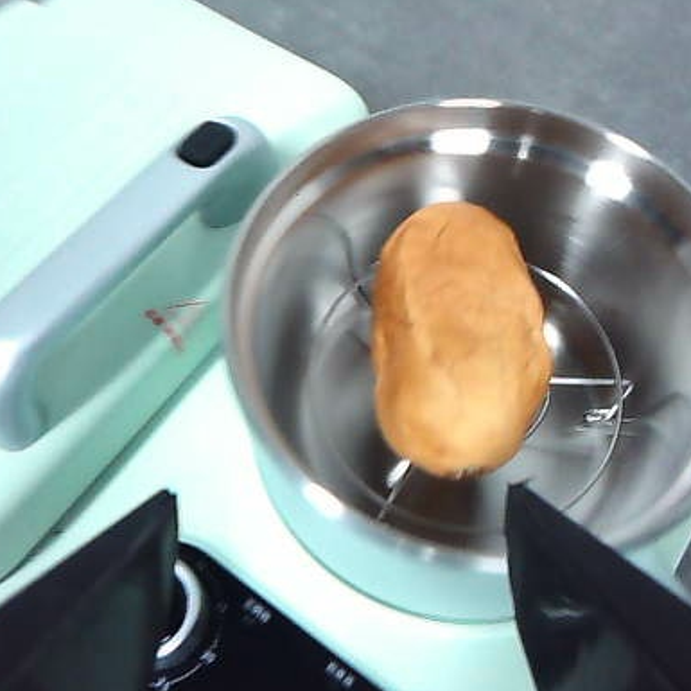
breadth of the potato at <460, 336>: 5.6 centimeters
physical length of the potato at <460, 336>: 8.8 centimeters
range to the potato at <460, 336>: 23.4 centimeters
